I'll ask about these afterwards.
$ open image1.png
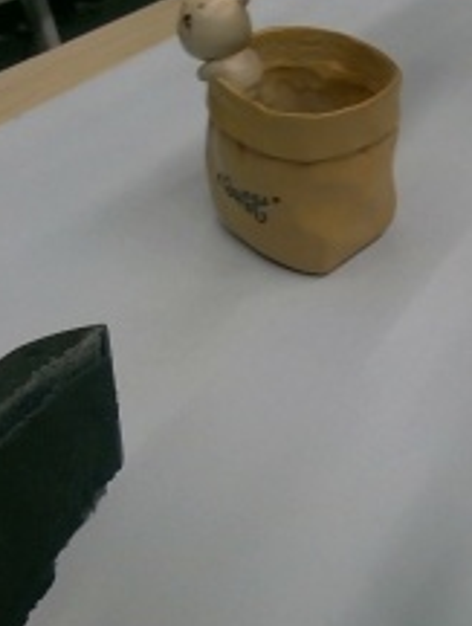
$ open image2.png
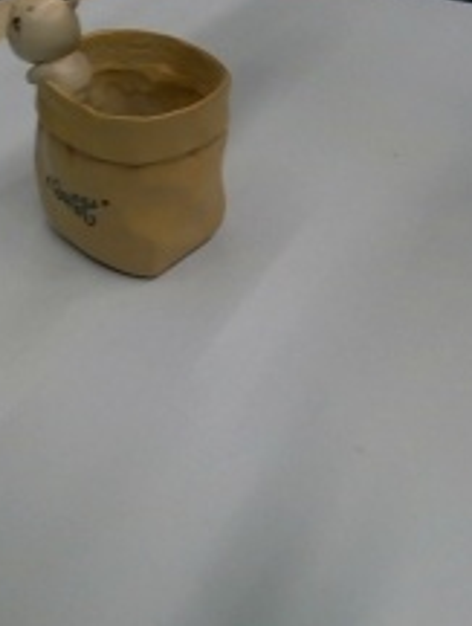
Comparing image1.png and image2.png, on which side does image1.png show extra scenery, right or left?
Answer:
Left.
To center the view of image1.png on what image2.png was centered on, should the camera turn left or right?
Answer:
Right.
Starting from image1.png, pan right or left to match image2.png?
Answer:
Right.
